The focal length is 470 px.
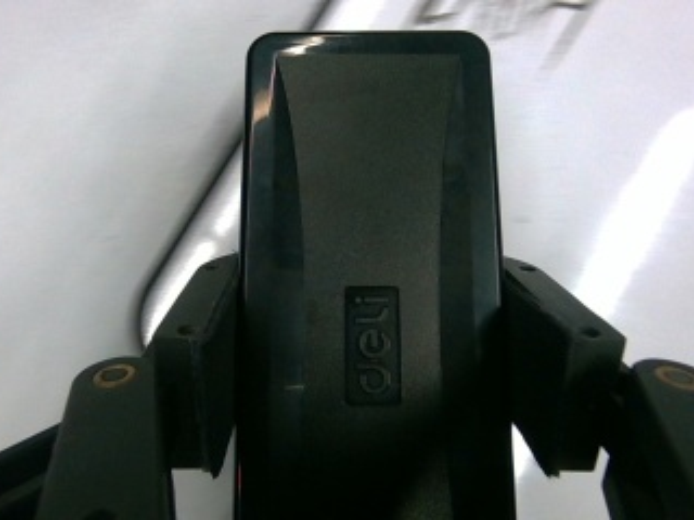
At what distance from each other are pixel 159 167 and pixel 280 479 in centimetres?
9.0

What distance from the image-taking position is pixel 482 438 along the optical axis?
0.247 ft

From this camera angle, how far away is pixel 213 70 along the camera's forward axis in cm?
13.1

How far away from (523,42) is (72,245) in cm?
13.2

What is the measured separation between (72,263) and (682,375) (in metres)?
0.13

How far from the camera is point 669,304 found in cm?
11.6

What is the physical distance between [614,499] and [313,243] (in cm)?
5.6

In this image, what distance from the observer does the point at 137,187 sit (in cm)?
12.6

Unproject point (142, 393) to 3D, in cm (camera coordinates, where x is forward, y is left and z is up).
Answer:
(5.9, 2.6, -1.7)

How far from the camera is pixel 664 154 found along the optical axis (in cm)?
12.1

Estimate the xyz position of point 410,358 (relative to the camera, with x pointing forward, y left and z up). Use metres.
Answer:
(0.076, -0.010, -0.016)

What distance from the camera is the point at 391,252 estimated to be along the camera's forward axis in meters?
0.08

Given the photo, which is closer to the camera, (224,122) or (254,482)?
(254,482)

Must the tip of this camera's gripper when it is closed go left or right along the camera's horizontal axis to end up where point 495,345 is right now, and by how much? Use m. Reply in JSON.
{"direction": "right", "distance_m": 0.020}

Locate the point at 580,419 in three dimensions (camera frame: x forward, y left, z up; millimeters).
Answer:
(67, -33, -22)

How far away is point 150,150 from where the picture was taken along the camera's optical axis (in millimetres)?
127

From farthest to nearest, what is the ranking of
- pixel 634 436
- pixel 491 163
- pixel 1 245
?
pixel 1 245 → pixel 491 163 → pixel 634 436

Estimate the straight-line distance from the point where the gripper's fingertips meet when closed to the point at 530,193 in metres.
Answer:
0.05

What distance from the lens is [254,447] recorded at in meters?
0.07

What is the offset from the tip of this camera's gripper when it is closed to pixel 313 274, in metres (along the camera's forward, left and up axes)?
(-0.036, 0.009, 0.005)

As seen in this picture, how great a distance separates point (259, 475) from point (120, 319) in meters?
0.07

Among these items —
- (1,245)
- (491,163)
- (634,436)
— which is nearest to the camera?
(634,436)

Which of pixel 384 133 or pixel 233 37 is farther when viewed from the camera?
pixel 233 37

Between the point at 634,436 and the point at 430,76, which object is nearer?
the point at 634,436

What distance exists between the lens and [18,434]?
0.382ft

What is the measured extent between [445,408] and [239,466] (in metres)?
0.03

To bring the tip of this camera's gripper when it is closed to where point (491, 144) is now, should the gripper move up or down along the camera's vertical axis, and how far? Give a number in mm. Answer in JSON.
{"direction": "up", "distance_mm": 28}
